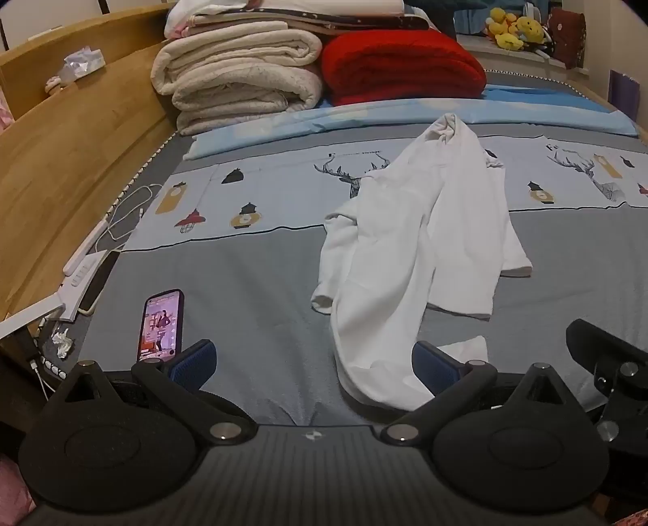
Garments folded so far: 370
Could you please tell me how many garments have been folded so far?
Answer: 370 garments
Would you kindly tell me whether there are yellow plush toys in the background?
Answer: Yes, there are.
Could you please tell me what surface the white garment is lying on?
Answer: A bed with a grey sheet
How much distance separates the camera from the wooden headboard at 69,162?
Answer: 56.6 cm
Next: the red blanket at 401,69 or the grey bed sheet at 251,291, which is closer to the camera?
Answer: the grey bed sheet
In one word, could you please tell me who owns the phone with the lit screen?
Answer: Unknown
